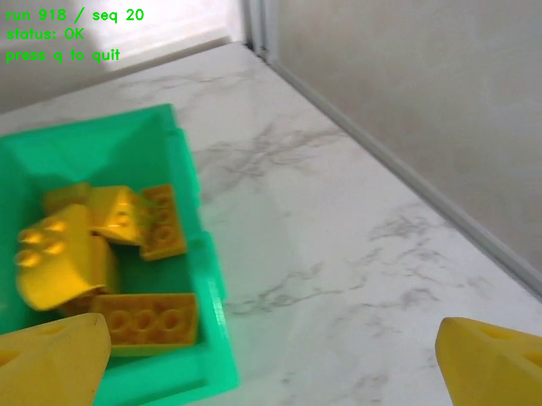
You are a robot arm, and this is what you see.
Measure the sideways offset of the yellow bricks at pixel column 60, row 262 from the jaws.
left by 119 mm
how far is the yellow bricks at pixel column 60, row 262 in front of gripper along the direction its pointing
84 mm
